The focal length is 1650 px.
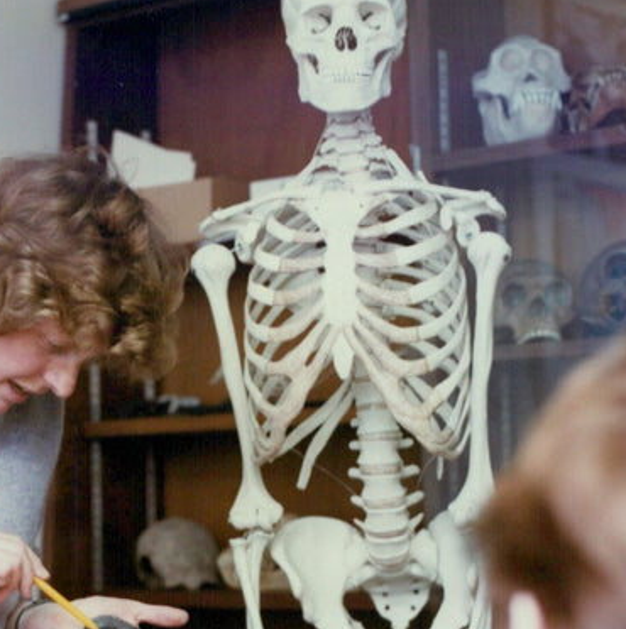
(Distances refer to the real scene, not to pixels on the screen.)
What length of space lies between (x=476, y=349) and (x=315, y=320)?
0.17 meters

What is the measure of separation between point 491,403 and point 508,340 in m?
0.16

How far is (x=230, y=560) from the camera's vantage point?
1669 mm

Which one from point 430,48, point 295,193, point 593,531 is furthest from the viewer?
point 430,48

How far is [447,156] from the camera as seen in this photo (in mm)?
1775

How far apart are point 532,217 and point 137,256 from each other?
0.63 metres

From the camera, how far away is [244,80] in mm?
1743

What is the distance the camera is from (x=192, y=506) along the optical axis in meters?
1.77

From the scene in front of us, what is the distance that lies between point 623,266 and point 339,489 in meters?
0.60

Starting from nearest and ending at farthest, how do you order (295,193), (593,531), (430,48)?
(593,531) → (295,193) → (430,48)

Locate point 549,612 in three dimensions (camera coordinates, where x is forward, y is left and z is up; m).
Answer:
(0.69, -0.10, -0.13)

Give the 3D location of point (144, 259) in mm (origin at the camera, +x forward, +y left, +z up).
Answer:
(1567, 160, 52)

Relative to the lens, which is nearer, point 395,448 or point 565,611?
point 565,611

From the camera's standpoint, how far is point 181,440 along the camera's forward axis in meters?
1.79

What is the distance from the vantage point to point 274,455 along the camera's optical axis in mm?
1729

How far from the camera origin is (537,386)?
5.29ft

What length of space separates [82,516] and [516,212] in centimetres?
62

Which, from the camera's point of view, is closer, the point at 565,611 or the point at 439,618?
the point at 565,611

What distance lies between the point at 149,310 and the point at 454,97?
0.52 meters

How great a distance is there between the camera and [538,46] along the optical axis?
2.12m

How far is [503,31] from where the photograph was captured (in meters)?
2.08

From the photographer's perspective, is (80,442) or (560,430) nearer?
(560,430)

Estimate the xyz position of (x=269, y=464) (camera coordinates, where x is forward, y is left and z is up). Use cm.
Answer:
(175, 5, -16)
